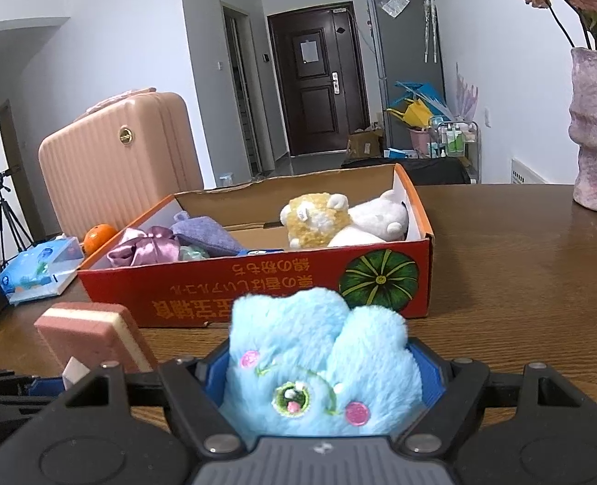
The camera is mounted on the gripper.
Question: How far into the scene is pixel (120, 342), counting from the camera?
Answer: 7.9 inches from the camera.

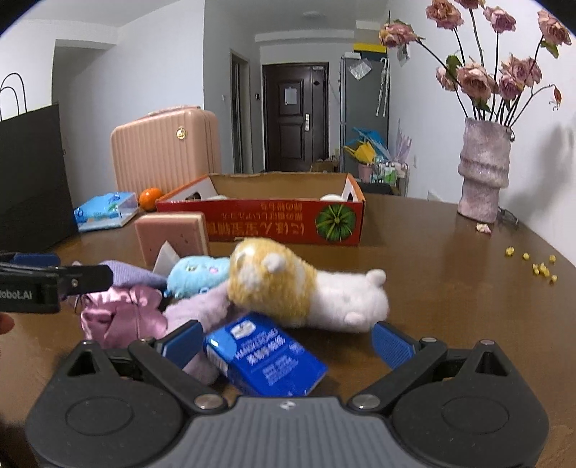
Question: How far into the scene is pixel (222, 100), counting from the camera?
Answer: 109.6 inches from the camera.

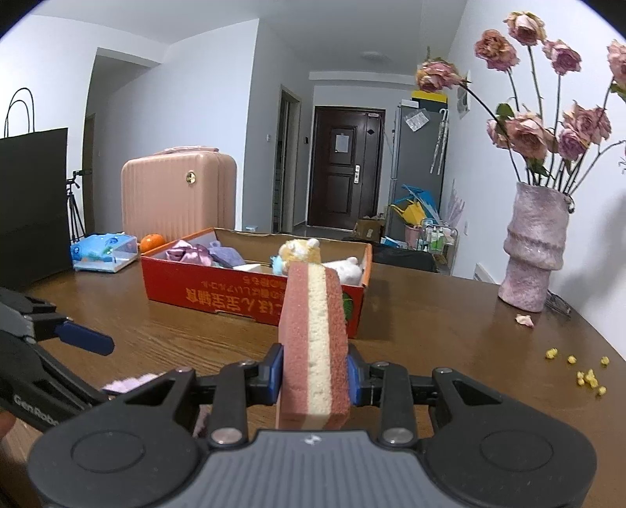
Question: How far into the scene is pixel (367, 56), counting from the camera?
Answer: 118.1 inches from the camera.

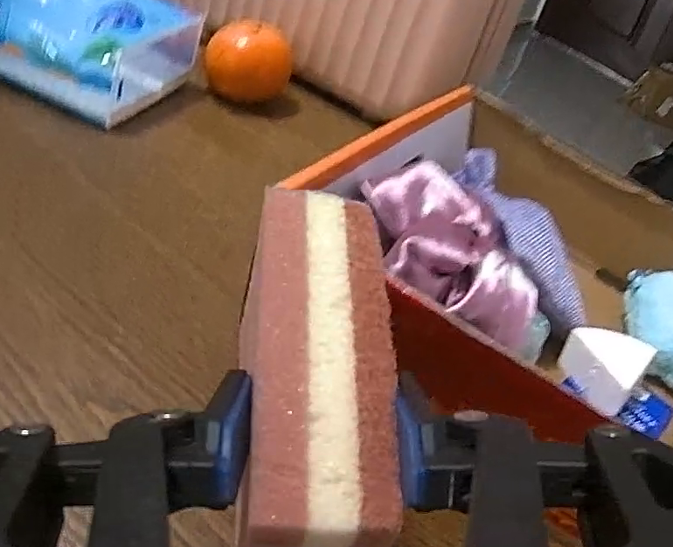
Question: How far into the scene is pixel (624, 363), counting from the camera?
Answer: 10.3 inches from the camera.

